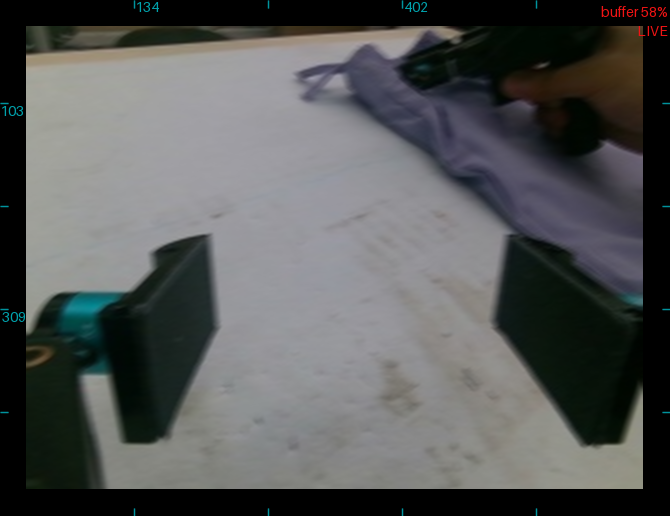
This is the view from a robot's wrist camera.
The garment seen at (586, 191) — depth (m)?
0.279 m
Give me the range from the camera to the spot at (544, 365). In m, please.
0.090 m
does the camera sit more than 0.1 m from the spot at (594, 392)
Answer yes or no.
no
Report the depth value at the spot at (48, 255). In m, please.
0.172 m
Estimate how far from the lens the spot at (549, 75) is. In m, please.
0.276 m
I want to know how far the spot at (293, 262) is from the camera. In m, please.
0.195 m
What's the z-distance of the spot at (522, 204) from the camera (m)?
0.245 m
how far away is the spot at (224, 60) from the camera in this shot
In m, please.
0.358 m
